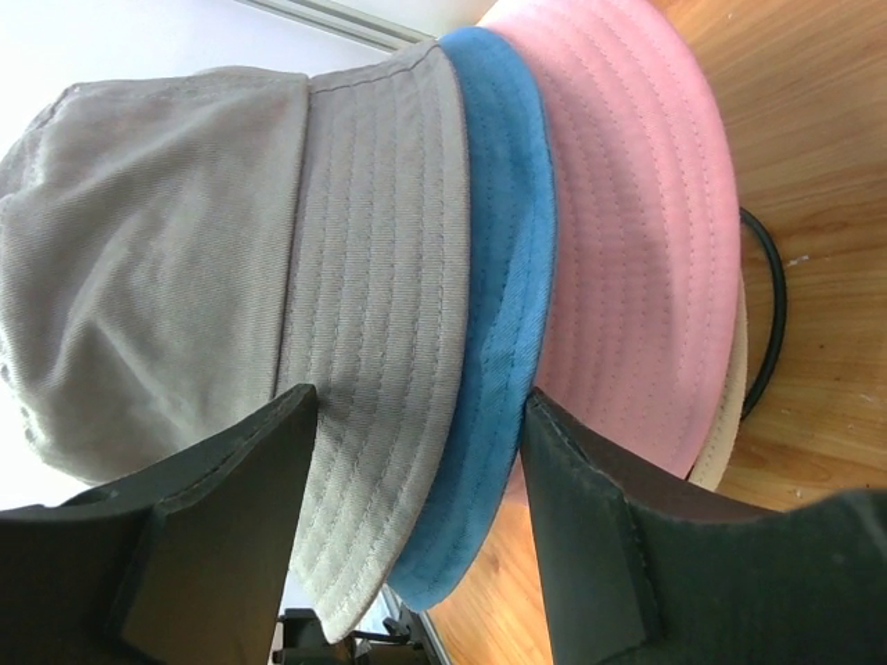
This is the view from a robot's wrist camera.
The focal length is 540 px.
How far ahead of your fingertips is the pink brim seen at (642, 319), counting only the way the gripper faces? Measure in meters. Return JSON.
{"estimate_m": 0.020}
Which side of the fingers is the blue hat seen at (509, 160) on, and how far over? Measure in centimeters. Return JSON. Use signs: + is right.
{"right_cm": 2.5}
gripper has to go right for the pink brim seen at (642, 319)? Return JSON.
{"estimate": true}
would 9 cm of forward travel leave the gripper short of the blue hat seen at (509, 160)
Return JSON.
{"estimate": false}
